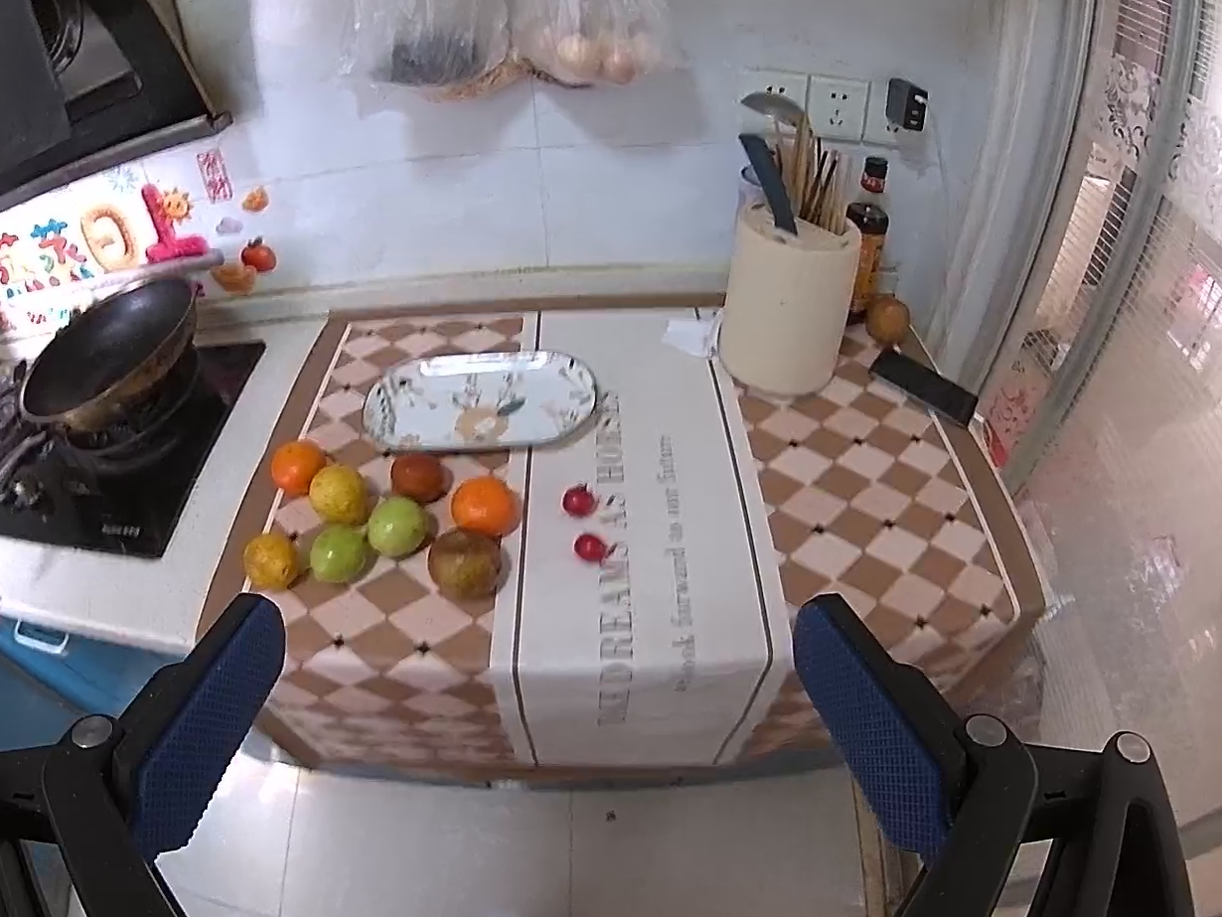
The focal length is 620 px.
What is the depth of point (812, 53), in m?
0.620
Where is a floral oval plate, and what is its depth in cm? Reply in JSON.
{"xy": [462, 399], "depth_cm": 74.8}
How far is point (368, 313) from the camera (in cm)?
91.9
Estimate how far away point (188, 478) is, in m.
0.691
